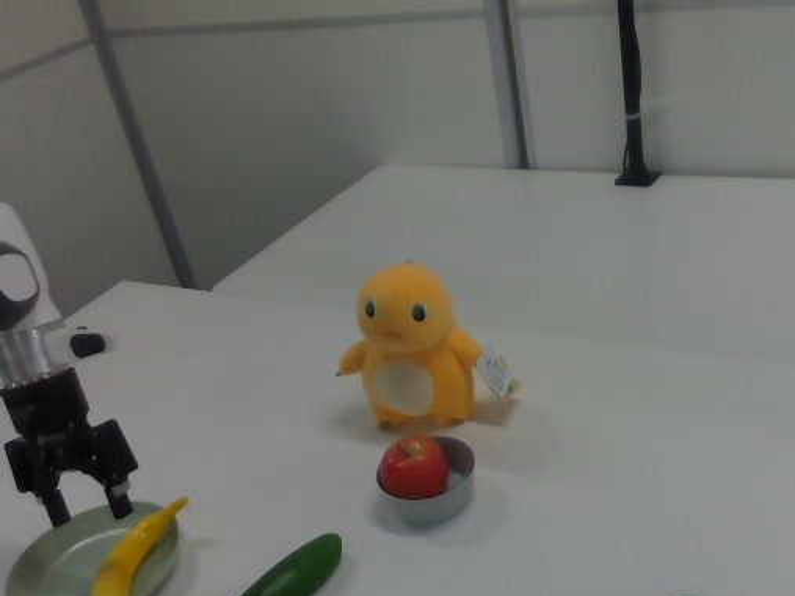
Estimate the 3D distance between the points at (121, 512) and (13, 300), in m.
0.253
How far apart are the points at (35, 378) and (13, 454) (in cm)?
11.3
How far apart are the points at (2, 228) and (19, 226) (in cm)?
2.8
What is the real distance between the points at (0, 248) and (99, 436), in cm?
20.8
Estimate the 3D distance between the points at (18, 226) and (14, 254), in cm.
7.0
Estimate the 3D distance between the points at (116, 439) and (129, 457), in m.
0.022
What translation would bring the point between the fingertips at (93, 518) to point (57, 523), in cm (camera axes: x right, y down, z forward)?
-4.3, 0.6, 0.9
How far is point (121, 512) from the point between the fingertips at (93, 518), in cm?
5.2
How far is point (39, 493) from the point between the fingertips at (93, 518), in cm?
6.3
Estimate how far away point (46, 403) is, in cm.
96.7
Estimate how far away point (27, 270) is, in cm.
91.7
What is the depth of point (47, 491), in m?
1.038
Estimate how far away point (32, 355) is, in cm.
95.1
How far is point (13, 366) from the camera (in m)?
0.947
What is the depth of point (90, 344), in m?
0.981
